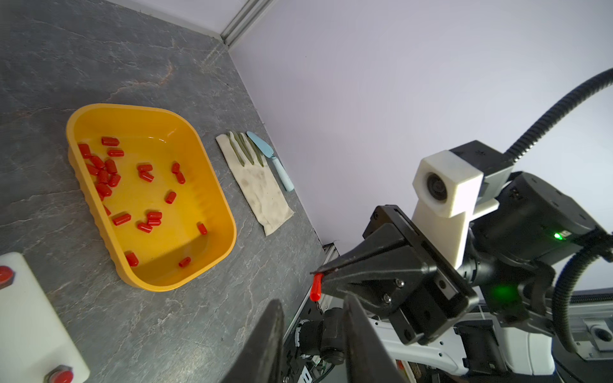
<question>Along its longest axis, how long is the cloth seen at column 254, row 176 (meters)? Answer in JSON.</question>
<answer>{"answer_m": 0.253}</answer>
<question>The cloth seen at column 254, row 176 is how far from the camera (meters)? Answer in JSON.</question>
<answer>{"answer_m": 0.541}</answer>
<question>Give the depth of the yellow tray seen at column 158, row 138 relative to the camera. In meters, please. Answer in JSON.</question>
<answer>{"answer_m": 0.379}</answer>
<question>So how far is the cloth seen at column 254, row 176 from the yellow tray seen at column 158, row 138 (meters)? Answer in JSON.</question>
<answer>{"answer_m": 0.213}</answer>
